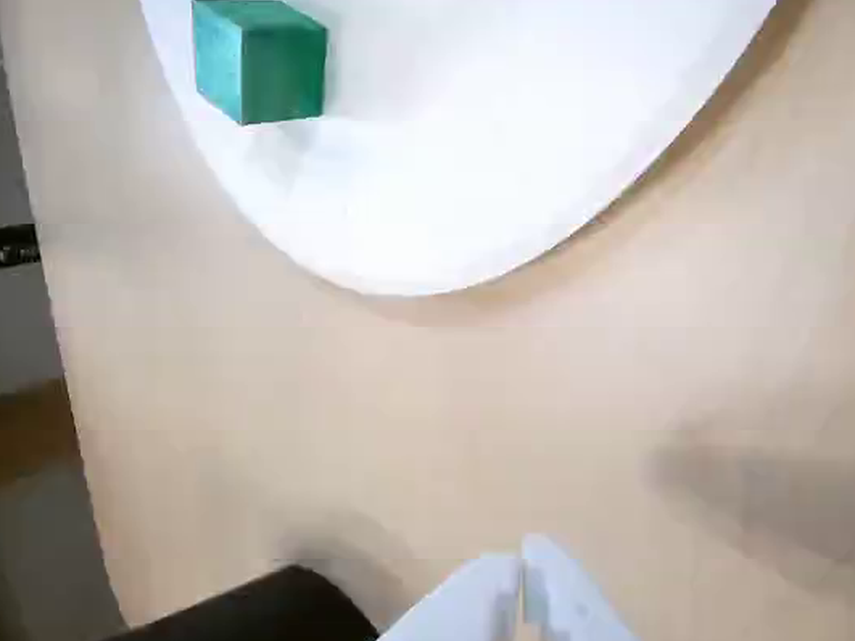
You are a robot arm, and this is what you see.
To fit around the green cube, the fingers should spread 30 millimeters.
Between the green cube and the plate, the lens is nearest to the plate.
